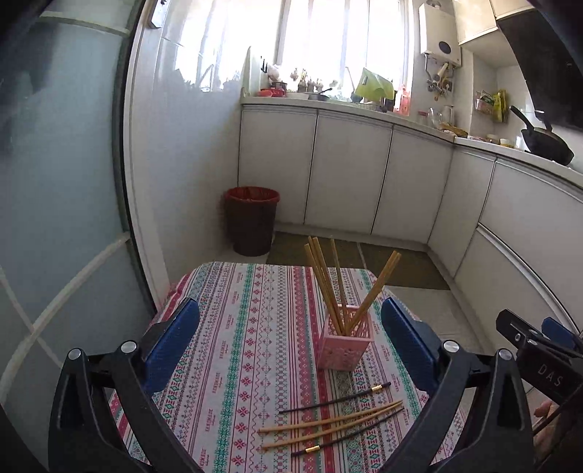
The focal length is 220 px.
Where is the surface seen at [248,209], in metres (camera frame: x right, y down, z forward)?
(-0.194, -0.129, 0.987)

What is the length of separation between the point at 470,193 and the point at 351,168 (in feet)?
2.13

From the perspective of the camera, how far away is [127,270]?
34.1cm

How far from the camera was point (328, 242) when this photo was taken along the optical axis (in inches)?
51.56

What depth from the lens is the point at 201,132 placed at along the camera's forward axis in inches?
27.57

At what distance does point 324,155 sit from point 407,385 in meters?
1.07

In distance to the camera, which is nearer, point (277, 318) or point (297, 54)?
point (277, 318)

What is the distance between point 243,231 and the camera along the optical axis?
1056 millimetres

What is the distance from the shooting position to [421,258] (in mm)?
1238

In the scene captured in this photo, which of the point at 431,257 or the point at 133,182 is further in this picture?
the point at 431,257

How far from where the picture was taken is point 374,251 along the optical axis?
1272mm

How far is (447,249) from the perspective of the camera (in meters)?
1.02

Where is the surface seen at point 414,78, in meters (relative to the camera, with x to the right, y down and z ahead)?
(0.954, -1.245, 1.217)

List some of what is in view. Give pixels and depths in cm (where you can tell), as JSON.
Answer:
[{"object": "red liner", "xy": [254, 194]}, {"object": "patterned tablecloth", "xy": [237, 328], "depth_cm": 41.6}, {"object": "black wok", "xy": [547, 144]}, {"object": "pink square holder", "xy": [344, 342], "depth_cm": 30.5}]

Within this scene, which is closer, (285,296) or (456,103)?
(285,296)

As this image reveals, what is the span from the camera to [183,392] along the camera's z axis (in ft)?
0.88

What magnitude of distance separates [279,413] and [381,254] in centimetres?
113.1

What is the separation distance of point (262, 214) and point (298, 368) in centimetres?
76.2
